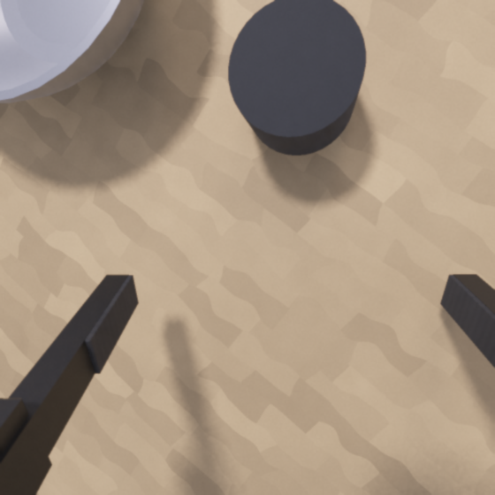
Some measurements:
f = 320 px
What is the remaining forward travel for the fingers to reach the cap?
About 16 mm along the axis.
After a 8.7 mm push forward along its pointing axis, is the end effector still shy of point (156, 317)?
yes
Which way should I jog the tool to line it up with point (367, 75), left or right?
Right for point (367, 75).
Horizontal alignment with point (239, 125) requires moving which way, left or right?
Left for point (239, 125).
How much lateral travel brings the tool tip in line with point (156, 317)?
It comes to 56 mm left.
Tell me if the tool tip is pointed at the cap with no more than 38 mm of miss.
no
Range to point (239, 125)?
I'd estimate 134 mm.
